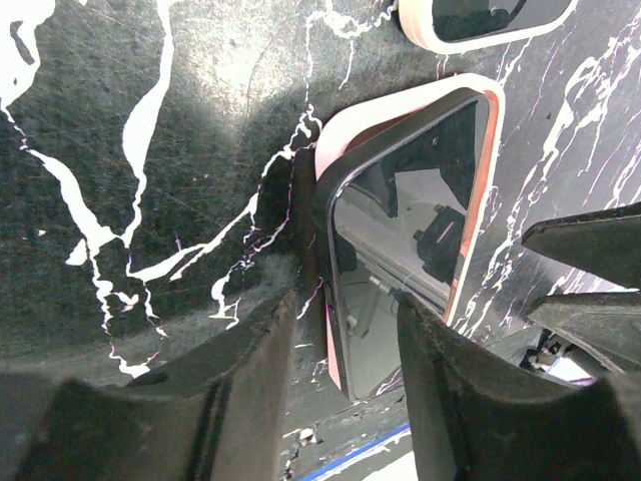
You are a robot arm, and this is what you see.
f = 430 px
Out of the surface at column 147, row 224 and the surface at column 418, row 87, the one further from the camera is the surface at column 418, row 87.
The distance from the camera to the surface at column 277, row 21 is 0.107 m.
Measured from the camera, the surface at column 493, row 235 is 0.237 m away.
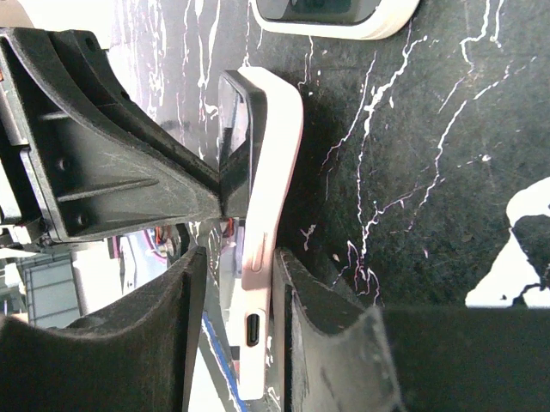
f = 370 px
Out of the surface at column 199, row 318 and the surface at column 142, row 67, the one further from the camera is the surface at column 142, row 67.
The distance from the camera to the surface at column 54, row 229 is 0.179 m.
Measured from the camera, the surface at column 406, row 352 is 0.033 m away.
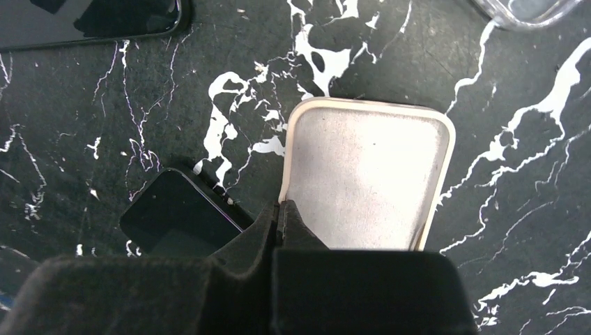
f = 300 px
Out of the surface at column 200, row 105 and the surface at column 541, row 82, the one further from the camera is the surface at column 200, row 105.
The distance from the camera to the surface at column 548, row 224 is 0.150 m.
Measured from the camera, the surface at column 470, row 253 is 0.164 m away.
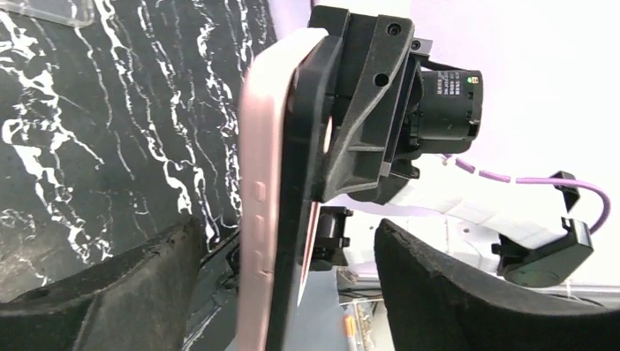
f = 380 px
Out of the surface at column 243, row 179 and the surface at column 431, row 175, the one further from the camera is the surface at column 431, row 175.
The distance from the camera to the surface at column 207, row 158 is 0.513 m.
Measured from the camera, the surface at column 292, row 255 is 0.123 m away.
